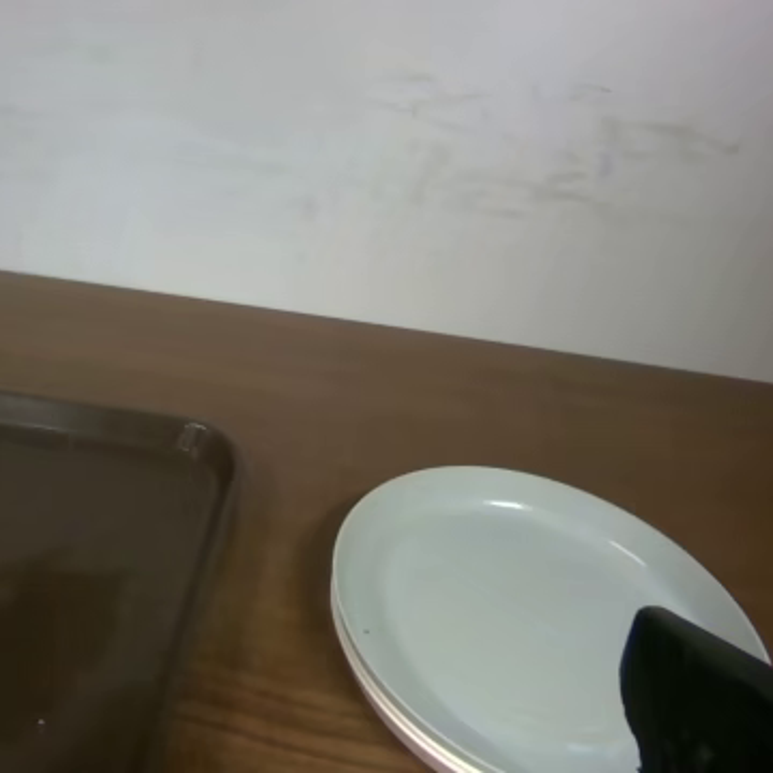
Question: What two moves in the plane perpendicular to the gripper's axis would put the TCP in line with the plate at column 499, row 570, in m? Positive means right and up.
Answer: [0.105, -0.157]

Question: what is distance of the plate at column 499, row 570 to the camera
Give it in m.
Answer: 0.347

